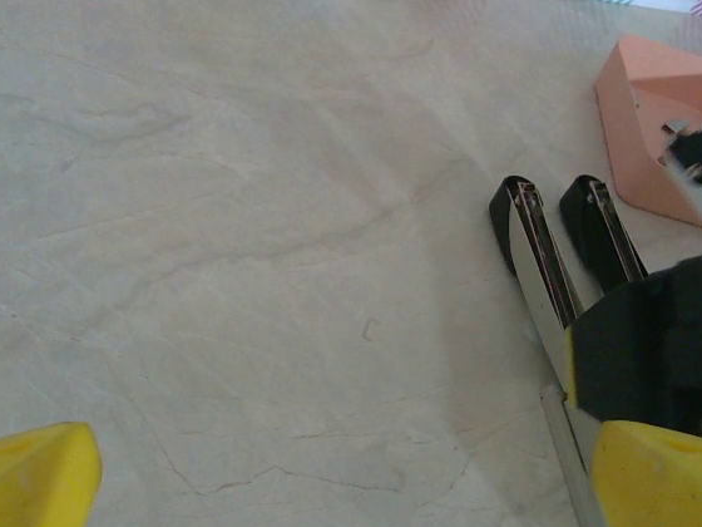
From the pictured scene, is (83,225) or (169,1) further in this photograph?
(169,1)

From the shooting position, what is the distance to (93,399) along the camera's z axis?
224mm

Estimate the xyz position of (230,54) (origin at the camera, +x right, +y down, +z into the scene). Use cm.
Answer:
(-9.4, -16.1, 37.7)

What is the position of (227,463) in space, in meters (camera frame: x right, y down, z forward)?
(-0.056, 0.091, 0.223)

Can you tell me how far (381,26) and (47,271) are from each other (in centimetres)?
34.5

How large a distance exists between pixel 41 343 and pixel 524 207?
0.282 meters

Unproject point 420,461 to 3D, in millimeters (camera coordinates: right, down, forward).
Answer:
(34, 97, 243)

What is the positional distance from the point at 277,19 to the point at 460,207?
230 mm

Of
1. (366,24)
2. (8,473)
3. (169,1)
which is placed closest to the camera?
(8,473)

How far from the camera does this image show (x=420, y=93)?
403 mm

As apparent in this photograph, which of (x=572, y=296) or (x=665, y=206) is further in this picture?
(x=665, y=206)

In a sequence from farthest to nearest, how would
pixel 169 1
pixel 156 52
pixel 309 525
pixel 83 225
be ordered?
pixel 169 1, pixel 156 52, pixel 83 225, pixel 309 525

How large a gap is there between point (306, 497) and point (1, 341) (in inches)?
6.35

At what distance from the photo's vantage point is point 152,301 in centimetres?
25.6

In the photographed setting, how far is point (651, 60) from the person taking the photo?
18.06 inches

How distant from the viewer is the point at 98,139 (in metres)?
0.305

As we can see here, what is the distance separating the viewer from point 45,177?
0.282m

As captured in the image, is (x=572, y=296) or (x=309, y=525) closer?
(x=309, y=525)

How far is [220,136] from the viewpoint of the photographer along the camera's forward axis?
0.329 metres

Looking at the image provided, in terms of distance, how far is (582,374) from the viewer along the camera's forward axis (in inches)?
8.26

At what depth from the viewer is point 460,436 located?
0.255m

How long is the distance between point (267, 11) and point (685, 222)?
0.383m

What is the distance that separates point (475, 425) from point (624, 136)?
0.274 metres
